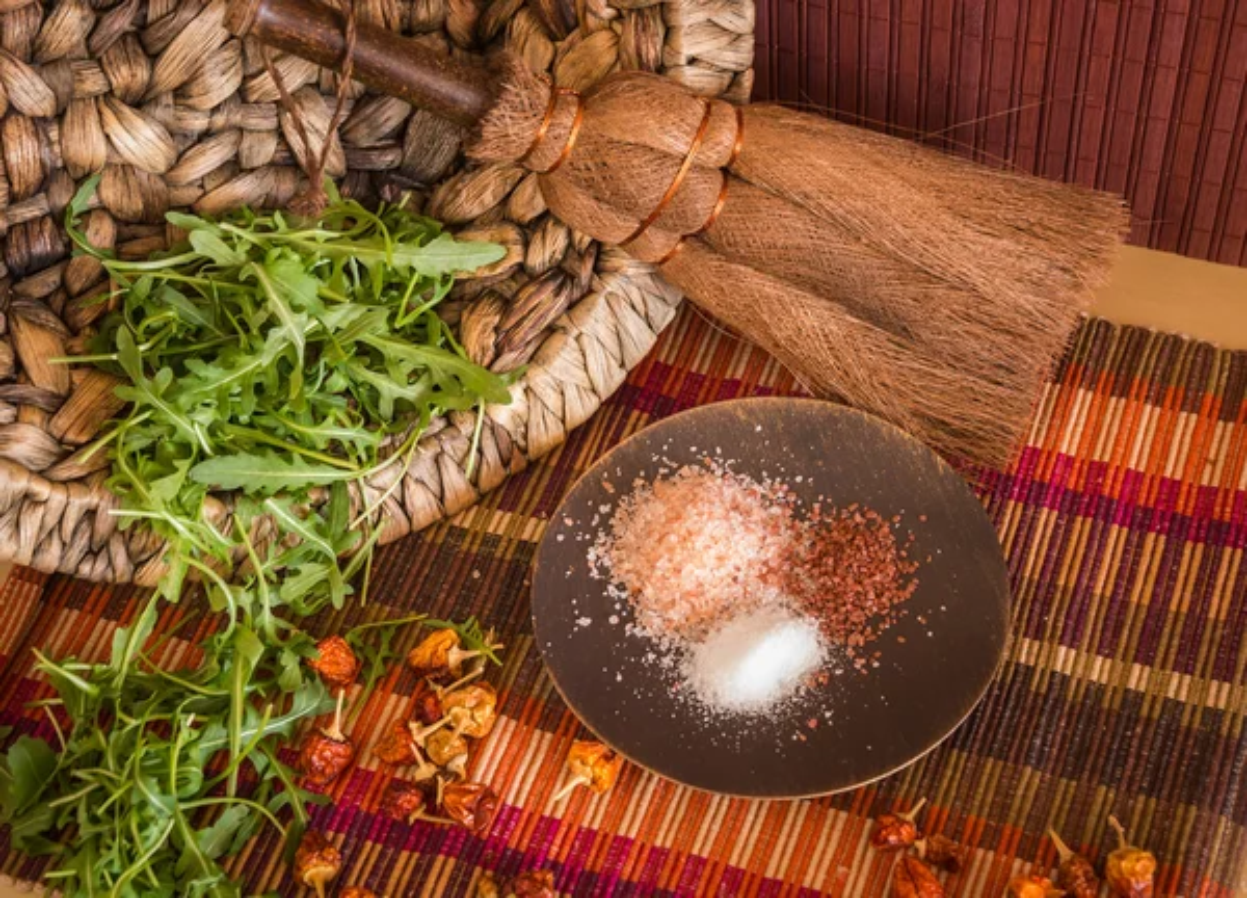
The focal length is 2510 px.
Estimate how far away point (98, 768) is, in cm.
103.1
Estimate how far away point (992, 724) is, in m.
1.045
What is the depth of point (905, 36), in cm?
112.3
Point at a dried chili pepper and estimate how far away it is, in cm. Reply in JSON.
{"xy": [327, 751], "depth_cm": 105.6}
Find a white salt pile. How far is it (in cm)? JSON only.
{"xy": [755, 659], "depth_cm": 104.2}
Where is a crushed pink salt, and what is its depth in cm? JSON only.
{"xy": [697, 549], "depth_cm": 106.2}
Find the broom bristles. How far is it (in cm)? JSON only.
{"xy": [836, 248], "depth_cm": 108.0}
